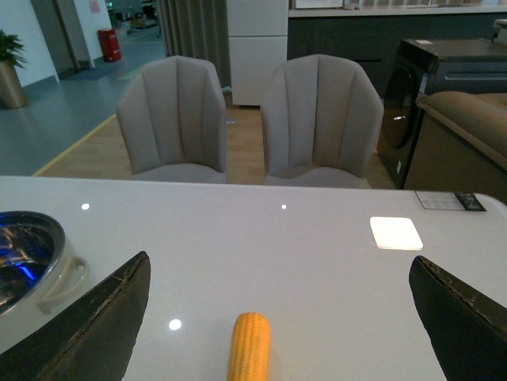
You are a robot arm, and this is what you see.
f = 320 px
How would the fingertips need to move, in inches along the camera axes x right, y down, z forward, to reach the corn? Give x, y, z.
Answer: [-0.5, 6.7, 10.4]
